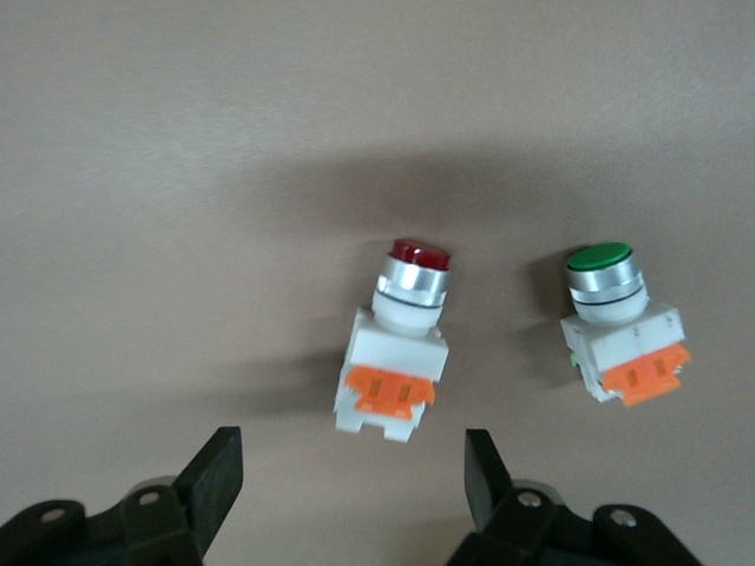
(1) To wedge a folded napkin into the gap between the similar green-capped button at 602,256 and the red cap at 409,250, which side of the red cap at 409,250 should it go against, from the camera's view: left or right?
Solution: right
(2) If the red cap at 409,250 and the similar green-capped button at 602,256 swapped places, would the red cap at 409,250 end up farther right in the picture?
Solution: yes
